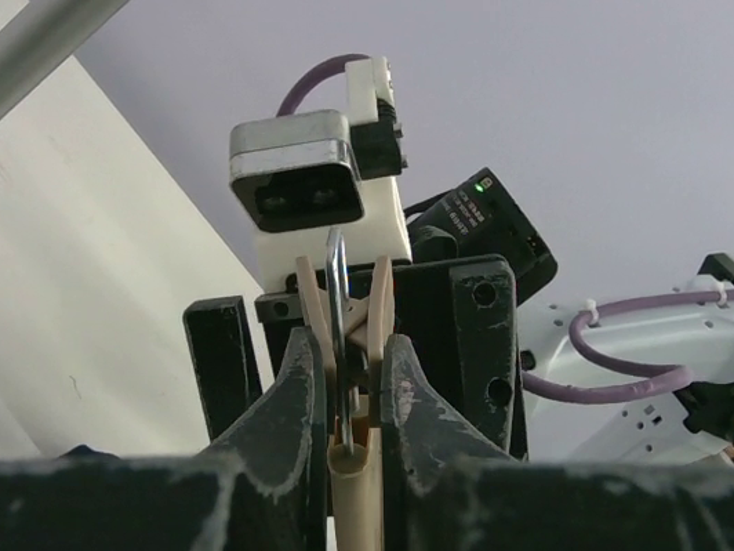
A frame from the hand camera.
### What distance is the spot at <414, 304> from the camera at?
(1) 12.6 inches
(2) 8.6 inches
(2)

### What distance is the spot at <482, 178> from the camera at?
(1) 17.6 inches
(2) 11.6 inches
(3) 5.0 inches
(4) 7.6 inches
(2)

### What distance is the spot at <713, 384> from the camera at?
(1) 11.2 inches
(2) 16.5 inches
(2)

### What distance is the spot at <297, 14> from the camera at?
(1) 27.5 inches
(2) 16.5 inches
(1)

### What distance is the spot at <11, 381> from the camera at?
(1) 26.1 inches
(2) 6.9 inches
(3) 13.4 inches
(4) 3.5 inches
(3)

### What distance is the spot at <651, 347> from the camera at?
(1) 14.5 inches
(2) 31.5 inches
(1)

